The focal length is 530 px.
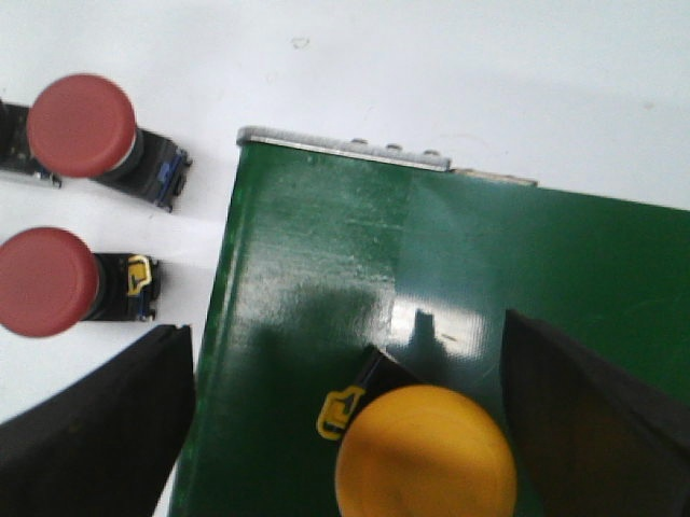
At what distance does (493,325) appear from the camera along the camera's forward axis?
0.617 ft

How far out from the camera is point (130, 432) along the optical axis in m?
0.085

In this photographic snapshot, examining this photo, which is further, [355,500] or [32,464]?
[355,500]

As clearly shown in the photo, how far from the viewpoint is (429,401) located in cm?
13.4

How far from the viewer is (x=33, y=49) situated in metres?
0.274

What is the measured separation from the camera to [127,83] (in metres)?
0.272

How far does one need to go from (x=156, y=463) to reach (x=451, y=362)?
0.380 feet

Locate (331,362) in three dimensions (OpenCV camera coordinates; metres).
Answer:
(-0.005, 0.045, 0.186)

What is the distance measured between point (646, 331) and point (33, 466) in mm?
189

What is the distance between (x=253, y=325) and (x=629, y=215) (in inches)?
5.53

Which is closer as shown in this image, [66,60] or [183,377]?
[183,377]

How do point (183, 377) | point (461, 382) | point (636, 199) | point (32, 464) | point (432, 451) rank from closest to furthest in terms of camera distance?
point (32, 464) < point (183, 377) < point (432, 451) < point (461, 382) < point (636, 199)

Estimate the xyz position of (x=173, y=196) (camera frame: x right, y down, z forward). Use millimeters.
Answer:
(-86, -19, 263)

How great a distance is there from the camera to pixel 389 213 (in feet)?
0.632

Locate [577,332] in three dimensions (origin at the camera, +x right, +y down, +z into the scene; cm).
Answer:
(8.2, 3.4, 18.8)

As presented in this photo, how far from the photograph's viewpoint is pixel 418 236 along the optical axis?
19.2 centimetres

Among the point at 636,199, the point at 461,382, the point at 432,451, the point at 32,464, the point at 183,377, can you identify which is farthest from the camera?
the point at 636,199

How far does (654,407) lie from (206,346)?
14.7cm

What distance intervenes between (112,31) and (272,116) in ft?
0.310

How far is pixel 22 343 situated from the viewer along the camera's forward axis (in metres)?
0.253

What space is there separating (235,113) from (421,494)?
0.204 meters

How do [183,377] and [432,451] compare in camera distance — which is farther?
[432,451]

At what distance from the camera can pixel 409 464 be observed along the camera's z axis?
0.127 meters
